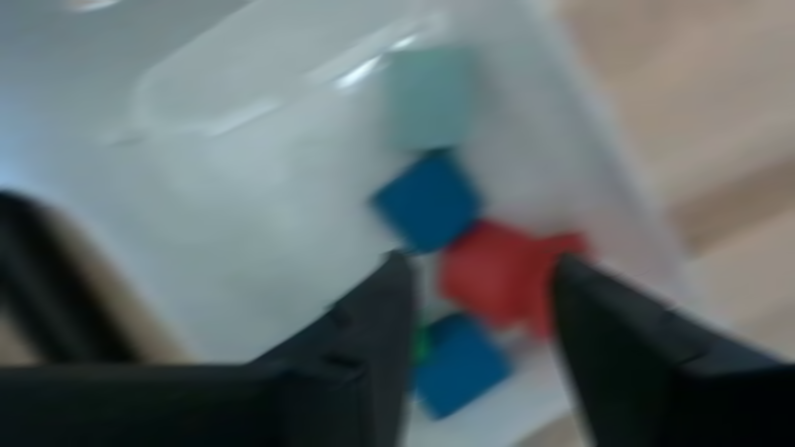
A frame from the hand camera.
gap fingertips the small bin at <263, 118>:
121 millimetres.
